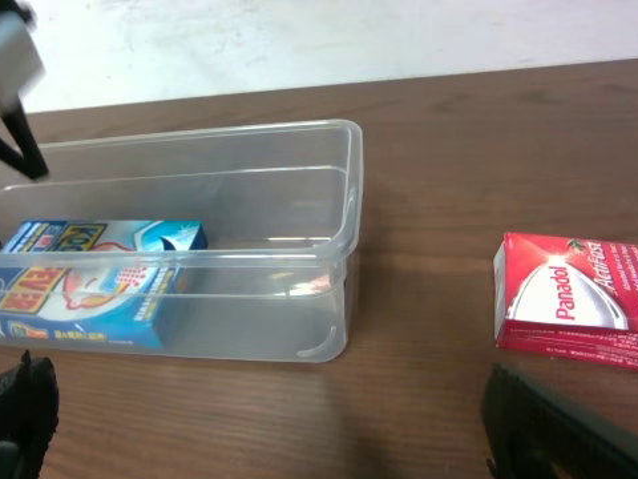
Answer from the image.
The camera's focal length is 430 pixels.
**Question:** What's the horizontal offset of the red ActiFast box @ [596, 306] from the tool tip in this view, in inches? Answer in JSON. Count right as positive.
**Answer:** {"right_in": 6.5}

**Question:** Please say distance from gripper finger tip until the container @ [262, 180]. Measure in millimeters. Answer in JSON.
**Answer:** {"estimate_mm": 236}

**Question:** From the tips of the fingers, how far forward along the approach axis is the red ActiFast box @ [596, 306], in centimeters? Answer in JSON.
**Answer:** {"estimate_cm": 11.3}

